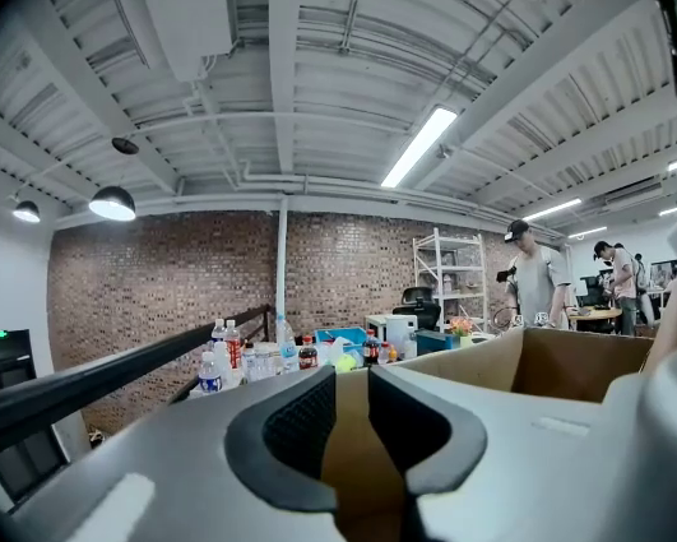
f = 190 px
**Question:** Give me the range from the camera to the surface at <184, 213>.
**Answer:** ~2.45 m

**Question:** Give me the range from the camera to the surface at <191, 281>.
**Answer:** ~2.37 m

**Question:** Give me the range from the camera to the surface at <417, 207>.
**Answer:** ~3.19 m

**Question:** Give me the range from the camera to the surface at <325, 324>.
**Answer:** ~2.68 m

**Question:** Give me the range from the camera to the surface at <467, 116>.
**Answer:** ~1.42 m

**Question:** Give me the range from the camera to the surface at <434, 290>.
**Answer:** ~2.91 m

